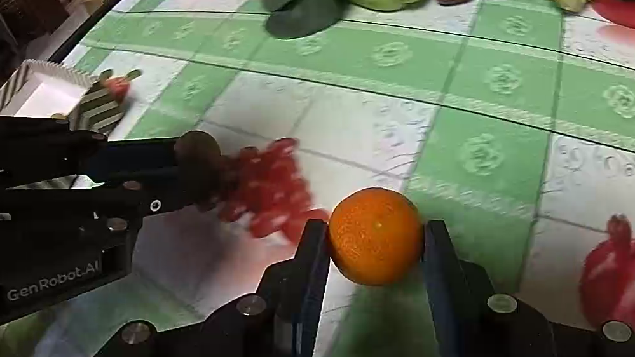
Quick check: width of the small orange?
Answer: The true width of the small orange is 2.7 cm.
If I'm looking through this camera, how far away is the small orange?
Answer: Seen from the camera, the small orange lies at a depth of 10.8 cm.
